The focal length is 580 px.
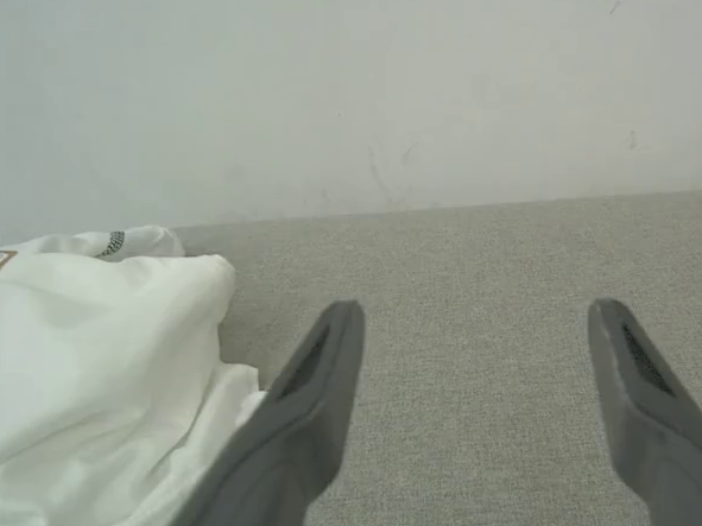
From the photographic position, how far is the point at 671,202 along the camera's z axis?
412 millimetres

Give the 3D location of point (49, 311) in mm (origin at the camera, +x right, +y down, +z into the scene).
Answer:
(-131, 21, 297)

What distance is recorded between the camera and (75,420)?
27.3cm

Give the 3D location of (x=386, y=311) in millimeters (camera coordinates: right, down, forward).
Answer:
(22, 30, 356)

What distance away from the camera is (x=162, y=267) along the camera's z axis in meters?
0.325

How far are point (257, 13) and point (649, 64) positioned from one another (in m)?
0.363

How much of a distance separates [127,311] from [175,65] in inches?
14.23

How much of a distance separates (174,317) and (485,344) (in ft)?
0.498

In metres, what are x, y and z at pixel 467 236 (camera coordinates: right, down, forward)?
(0.083, -0.018, 0.418)

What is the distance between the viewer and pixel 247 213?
67.5cm

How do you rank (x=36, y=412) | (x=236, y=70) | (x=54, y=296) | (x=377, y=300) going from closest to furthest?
(x=36, y=412) → (x=54, y=296) → (x=377, y=300) → (x=236, y=70)

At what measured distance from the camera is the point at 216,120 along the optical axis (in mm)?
615

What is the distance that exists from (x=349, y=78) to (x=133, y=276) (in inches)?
12.58

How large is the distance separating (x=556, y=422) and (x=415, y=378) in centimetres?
7.6

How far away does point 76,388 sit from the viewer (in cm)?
27.2

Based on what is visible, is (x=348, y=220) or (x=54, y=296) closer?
(x=54, y=296)

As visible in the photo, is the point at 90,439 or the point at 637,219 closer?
the point at 90,439

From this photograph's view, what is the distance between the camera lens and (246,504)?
0.235ft

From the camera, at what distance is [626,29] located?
48.2 cm

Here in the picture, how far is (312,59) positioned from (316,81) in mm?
21

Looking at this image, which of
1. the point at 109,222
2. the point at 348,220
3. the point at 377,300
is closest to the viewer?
the point at 377,300

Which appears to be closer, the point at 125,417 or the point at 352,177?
the point at 125,417

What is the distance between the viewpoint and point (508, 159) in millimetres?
583
